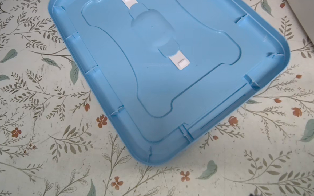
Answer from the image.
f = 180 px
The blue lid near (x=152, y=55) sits 26.8 centimeters from the camera.
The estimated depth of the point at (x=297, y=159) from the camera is 20.1 centimeters.
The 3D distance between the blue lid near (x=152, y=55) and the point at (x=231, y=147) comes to 15.9 centimeters.
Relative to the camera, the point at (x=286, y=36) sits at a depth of 25.6 centimeters.
